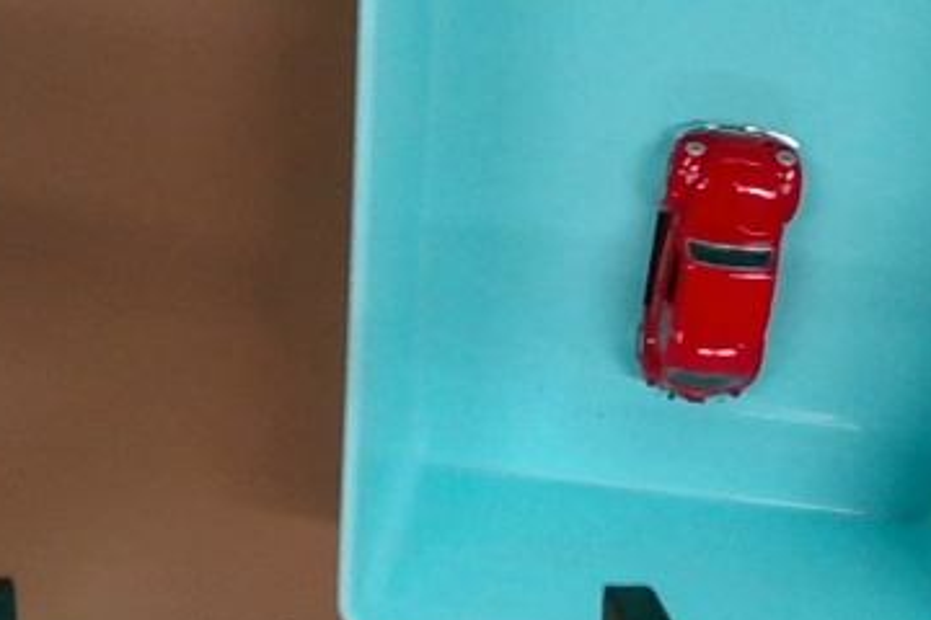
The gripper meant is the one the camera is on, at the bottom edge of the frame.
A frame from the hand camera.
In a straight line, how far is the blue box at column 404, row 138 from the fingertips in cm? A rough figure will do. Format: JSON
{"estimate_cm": 20}

